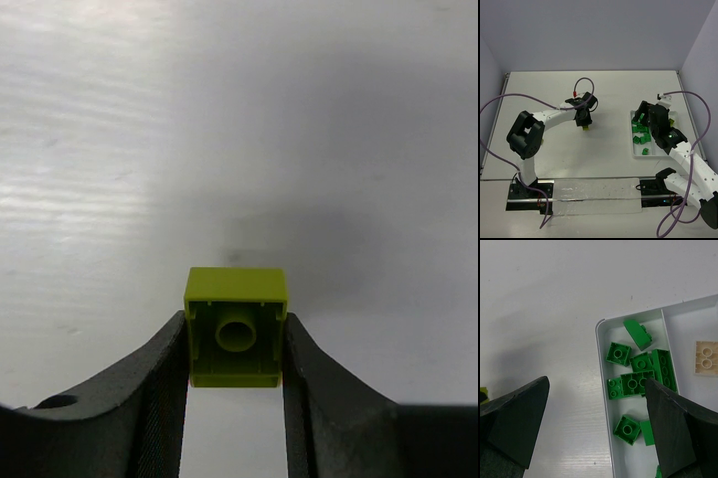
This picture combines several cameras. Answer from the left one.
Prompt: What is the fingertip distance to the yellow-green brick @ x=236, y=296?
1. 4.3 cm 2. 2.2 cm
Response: 2

